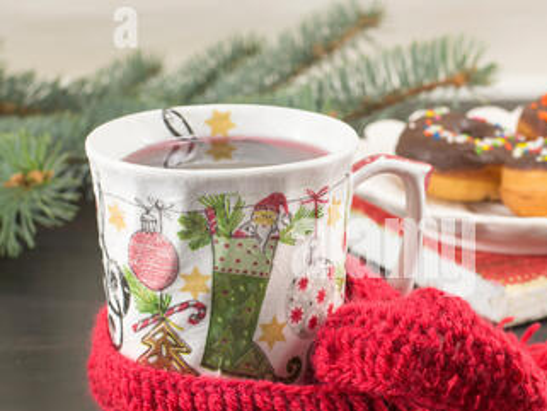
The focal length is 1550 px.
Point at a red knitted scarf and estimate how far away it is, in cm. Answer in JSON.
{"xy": [370, 401], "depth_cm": 57.7}
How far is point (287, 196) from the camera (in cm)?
56.0
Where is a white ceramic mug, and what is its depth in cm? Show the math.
Position in the image: (215, 251)
Edge pixels: (106, 278), (426, 179)
Span in pixels = √((426 − 106)² + (278 − 179)²) = 335 px
True span ≈ 12.3 cm
Distance from the camera = focal length × true span / span in pixels = 1550 × 12.3 / 335 = 56.9 cm
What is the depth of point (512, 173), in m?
0.775
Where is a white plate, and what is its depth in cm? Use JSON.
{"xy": [508, 232], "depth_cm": 74.0}
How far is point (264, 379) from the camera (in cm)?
57.9
